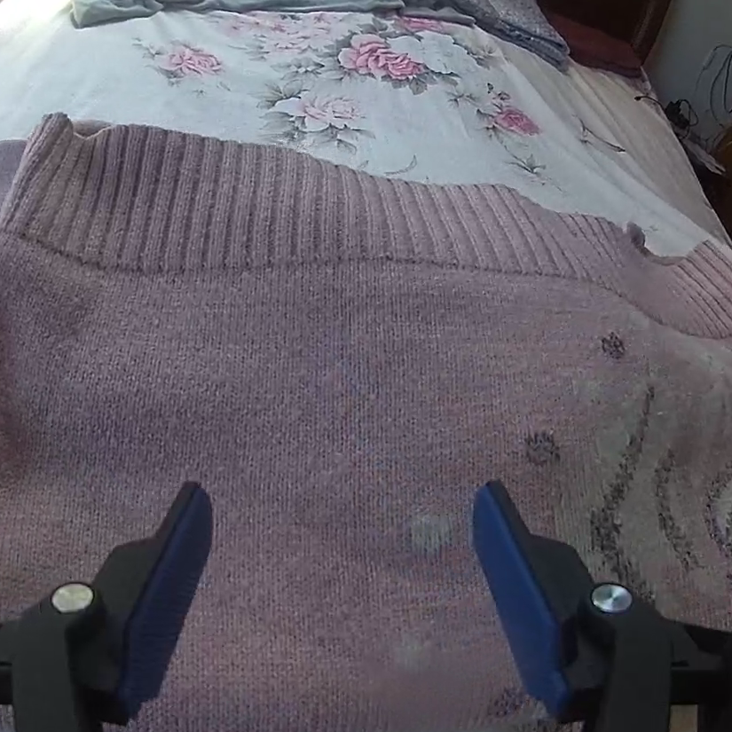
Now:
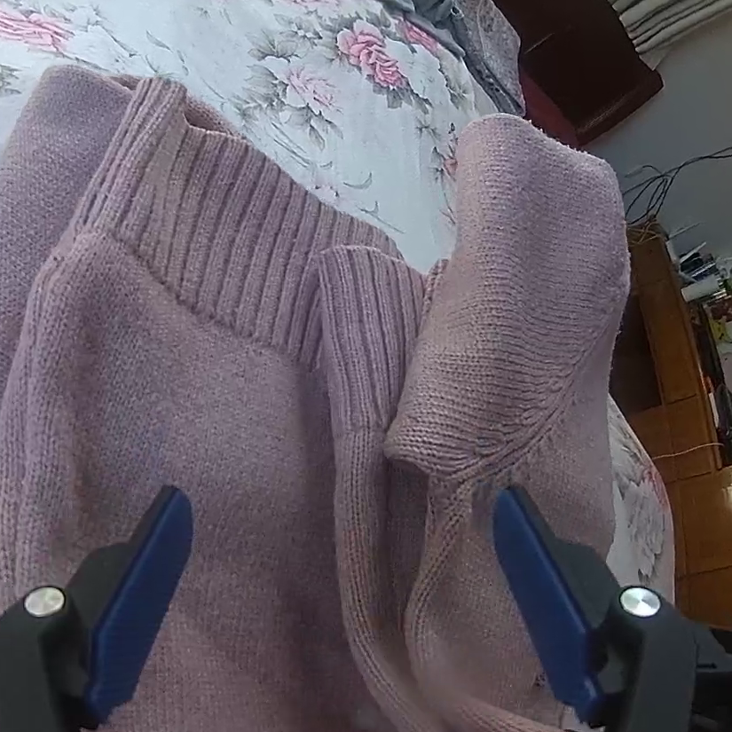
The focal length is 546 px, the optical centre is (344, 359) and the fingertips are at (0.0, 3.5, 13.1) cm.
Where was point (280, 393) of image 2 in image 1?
[200, 309]
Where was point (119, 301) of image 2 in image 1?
[12, 274]
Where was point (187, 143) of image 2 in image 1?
[78, 149]
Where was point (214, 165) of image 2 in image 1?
[104, 155]
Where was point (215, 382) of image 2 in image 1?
[121, 315]
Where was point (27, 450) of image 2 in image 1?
out of view
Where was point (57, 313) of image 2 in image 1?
out of view
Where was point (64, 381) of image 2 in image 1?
out of view
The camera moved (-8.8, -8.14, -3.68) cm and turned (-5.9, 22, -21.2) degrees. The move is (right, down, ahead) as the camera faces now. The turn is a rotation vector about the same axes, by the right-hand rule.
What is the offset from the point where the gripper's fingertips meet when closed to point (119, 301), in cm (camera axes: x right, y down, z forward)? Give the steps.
Same point in image 1: (12, 274)
Lens distortion: too large to triangulate
Estimated depth ≈ 14.7 cm
Right of the camera ≈ -6.5 cm
Down from the camera ≈ -1.7 cm
Offset = (right, down, depth) - fingertips = (-6.5, -1.7, 14.7) - (0.0, 3.5, 13.1) = (-6.5, -5.2, 1.6) cm
Would the fingertips close on that exact spot? no
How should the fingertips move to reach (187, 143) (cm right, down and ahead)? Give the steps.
Same point in image 1: (78, 149)
Lens distortion: too large to triangulate
Estimated depth ≈ 17.8 cm
Right of the camera ≈ -5.6 cm
Down from the camera ≈ -7.7 cm
Offset = (right, down, depth) - fingertips = (-5.6, -7.7, 17.8) - (0.0, 3.5, 13.1) = (-5.6, -11.2, 4.7) cm
Would the fingertips close on that exact spot? no
